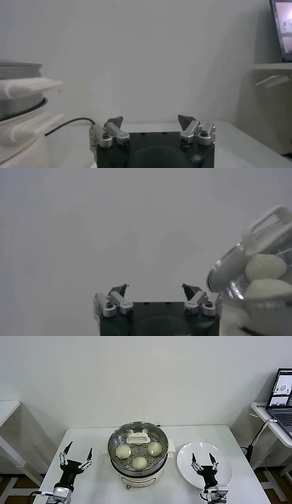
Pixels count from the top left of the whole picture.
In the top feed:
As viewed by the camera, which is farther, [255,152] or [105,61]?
[105,61]

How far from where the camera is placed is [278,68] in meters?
0.442

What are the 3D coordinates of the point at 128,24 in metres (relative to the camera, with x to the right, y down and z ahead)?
(-0.062, -0.211, 0.510)

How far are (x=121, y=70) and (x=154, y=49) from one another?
13.7 cm

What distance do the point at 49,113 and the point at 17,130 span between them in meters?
0.067

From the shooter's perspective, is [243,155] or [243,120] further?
[243,120]

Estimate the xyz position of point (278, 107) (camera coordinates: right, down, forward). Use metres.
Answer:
(0.543, 0.086, 0.614)

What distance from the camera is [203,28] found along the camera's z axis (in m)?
0.534

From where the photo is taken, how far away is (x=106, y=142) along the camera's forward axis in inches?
5.50

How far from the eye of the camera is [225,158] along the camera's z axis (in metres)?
0.349

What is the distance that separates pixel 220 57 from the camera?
0.556 m

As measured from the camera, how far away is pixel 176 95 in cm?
56.3

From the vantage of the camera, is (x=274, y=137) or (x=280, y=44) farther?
(x=274, y=137)

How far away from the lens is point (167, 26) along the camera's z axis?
1.711 feet

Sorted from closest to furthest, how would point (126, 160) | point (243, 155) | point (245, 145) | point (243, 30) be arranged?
point (126, 160)
point (243, 155)
point (245, 145)
point (243, 30)

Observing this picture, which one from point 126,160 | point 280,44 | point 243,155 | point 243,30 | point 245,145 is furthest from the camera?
point 243,30

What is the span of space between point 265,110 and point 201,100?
0.920ft

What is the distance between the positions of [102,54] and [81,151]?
12.16 inches

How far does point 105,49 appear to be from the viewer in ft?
1.692

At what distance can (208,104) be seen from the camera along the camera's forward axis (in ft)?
1.910

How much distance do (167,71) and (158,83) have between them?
2.17 inches

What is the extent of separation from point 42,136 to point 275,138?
834 mm

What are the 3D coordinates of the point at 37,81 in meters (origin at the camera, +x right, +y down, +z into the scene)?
(-0.159, -0.008, 0.218)
